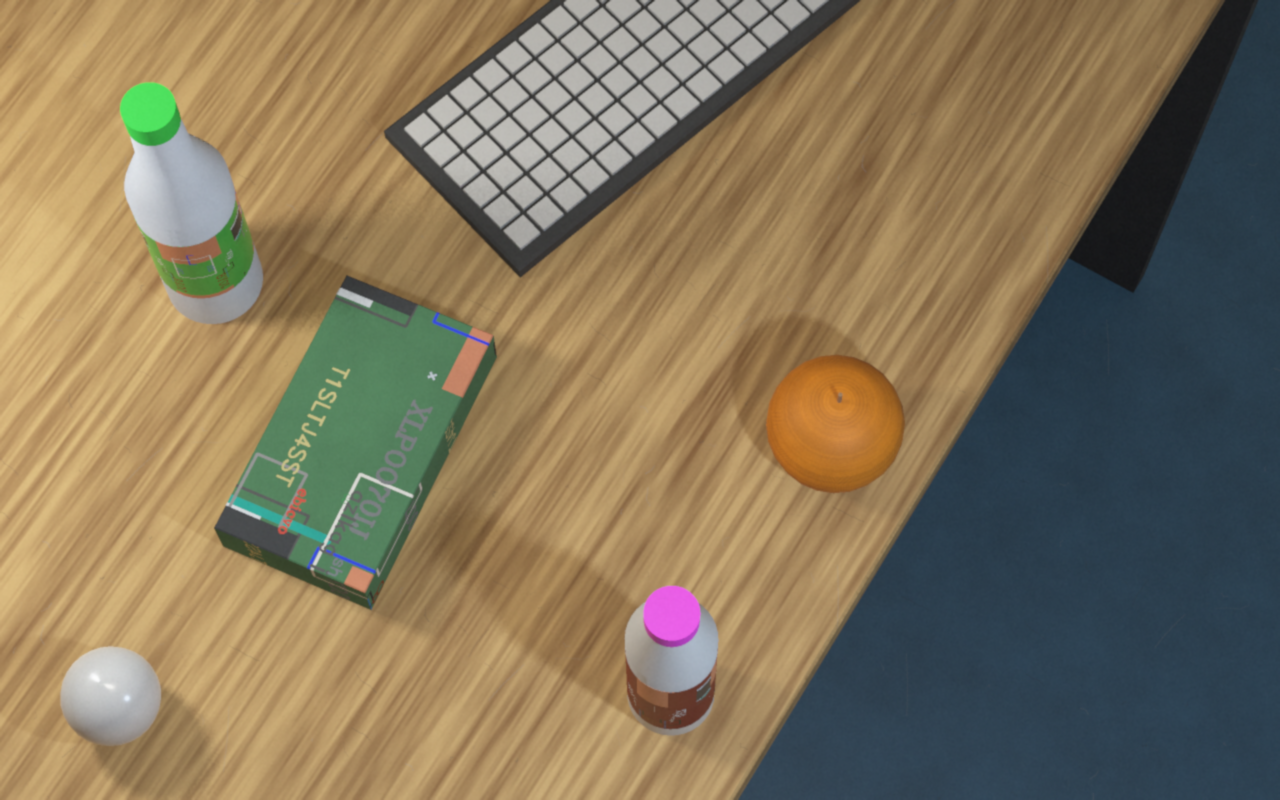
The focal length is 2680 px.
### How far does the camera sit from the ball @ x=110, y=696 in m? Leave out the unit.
1.51

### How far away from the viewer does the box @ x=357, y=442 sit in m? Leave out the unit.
1.58

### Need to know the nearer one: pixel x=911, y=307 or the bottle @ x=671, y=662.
bottle @ x=671, y=662

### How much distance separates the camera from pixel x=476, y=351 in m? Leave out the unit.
1.60

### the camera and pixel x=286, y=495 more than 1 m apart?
Yes.

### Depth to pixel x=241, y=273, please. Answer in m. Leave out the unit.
1.61

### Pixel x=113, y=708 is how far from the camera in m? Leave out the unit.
1.51

